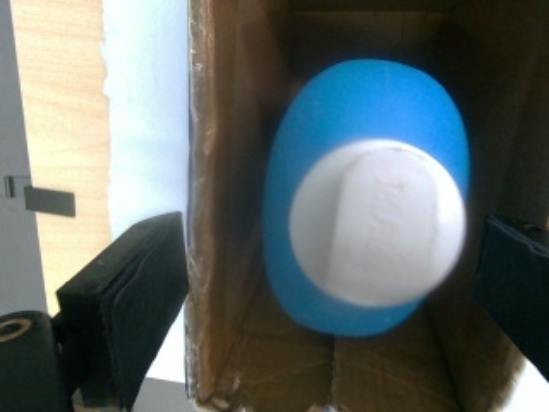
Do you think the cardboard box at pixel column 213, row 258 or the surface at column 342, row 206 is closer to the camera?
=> The surface at column 342, row 206
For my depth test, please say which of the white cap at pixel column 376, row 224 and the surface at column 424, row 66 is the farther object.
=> The surface at column 424, row 66
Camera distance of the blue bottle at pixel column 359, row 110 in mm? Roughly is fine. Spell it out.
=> Eighty-nine millimetres
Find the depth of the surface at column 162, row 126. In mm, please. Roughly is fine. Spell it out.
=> Two hundred eighty-one millimetres
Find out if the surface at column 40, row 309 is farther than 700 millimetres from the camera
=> Yes
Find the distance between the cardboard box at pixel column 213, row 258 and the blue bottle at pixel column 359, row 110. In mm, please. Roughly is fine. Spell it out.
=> Sixty-three millimetres
